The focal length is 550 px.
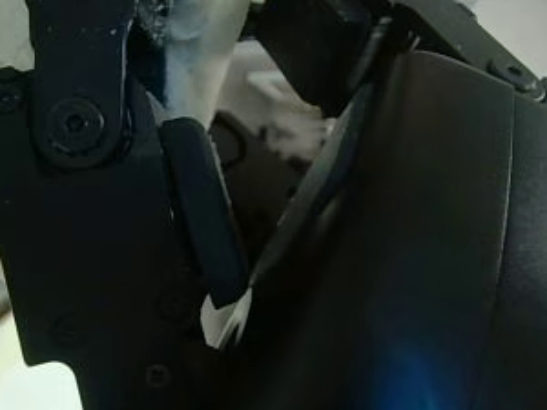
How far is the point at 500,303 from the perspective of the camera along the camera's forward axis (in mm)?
65

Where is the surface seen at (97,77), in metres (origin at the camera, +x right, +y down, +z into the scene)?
(-0.024, -0.018, 0.073)

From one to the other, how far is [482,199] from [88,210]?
0.051 metres

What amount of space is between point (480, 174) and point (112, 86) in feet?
0.166

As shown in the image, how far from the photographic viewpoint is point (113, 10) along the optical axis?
0.244ft

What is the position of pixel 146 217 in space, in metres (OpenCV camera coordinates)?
(-0.017, 0.002, 0.074)

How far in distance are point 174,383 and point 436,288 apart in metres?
0.036

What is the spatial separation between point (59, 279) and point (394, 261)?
4.4cm

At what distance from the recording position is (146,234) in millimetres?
74

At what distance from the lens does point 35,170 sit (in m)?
0.073

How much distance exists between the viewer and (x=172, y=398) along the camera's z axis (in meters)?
0.074

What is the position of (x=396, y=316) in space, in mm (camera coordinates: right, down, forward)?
(13, 12, 62)

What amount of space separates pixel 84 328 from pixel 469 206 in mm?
53

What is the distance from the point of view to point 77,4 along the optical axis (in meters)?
0.074

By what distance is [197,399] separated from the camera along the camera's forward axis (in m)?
0.074

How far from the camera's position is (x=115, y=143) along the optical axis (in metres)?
0.073

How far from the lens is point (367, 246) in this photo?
66 millimetres

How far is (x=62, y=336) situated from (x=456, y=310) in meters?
0.050
